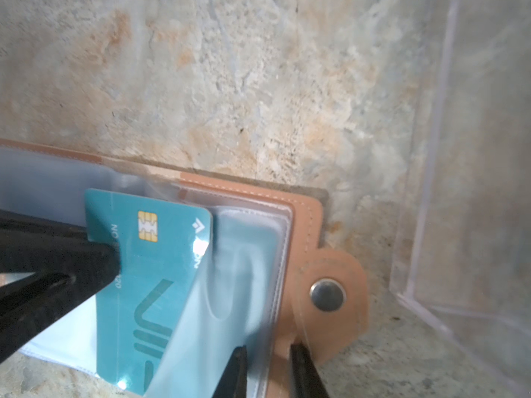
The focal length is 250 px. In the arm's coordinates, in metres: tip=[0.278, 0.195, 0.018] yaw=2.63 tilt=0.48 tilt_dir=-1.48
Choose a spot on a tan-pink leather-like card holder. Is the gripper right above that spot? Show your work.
Tan-pink leather-like card holder: at (326, 331)
Going straight down, the gripper lands at: (276, 346)
Offset right in the image ≈ 0.019 m
Offset up in the image ≈ 0.009 m
Image right, in the arm's axes = (cos(yaw), sin(yaw)) = (cos(2.63), sin(2.63)) = (-0.872, 0.490)
Image up, in the arm's axes = (-sin(yaw), cos(yaw)) = (-0.490, -0.872)
Move = offset right × image right + offset up × image up = 0.019 × (-0.872, 0.490) + 0.009 × (-0.490, -0.872) = (-0.021, 0.001) m
New position = tip + move = (0.278, 0.195) + (-0.021, 0.001) = (0.257, 0.196) m
Distance to move = √((-0.021)² + 0.001²) = 0.021 m
Lined up (within 0.02 m)? 0.021 ≥ 0.02, so no
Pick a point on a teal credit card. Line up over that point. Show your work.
Teal credit card: at (159, 231)
Going straight down, the gripper lands at: (276, 346)
Offset right in the image ≈ -0.048 m
Offset up in the image ≈ 0.043 m
Image right, in the arm's axes = (cos(yaw), sin(yaw)) = (cos(2.63), sin(2.63)) = (-0.872, 0.490)
Image up, in the arm's axes = (-sin(yaw), cos(yaw)) = (-0.490, -0.872)
Move = offset right × image right + offset up × image up = -0.048 × (-0.872, 0.490) + 0.043 × (-0.490, -0.872) = (0.021, -0.061) m
New position = tip + move = (0.278, 0.195) + (0.021, -0.061) = (0.299, 0.134) m
Distance to move = √(0.021² + (-0.061)²) = 0.065 m
Already lined up (within 0.02 m)? 0.065 ≥ 0.02, so no
